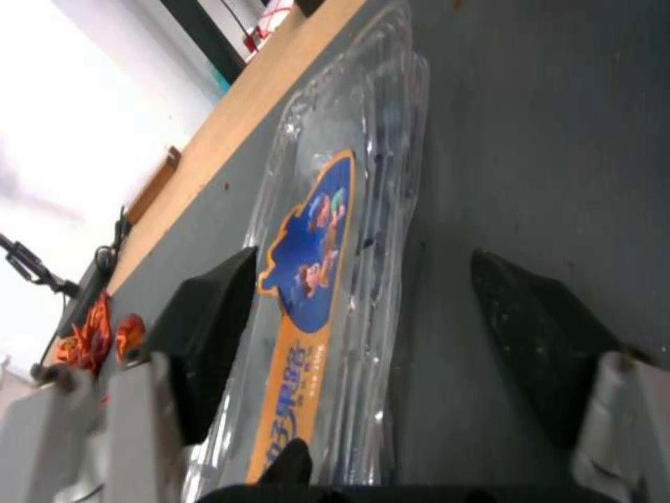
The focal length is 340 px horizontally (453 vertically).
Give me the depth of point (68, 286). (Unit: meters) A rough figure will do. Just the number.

0.65

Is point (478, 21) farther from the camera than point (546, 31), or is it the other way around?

point (478, 21)

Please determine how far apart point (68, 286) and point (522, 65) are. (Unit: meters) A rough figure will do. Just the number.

0.79

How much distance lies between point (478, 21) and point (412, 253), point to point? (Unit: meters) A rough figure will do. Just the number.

0.12

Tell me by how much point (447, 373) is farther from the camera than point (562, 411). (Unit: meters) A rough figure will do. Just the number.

0.04

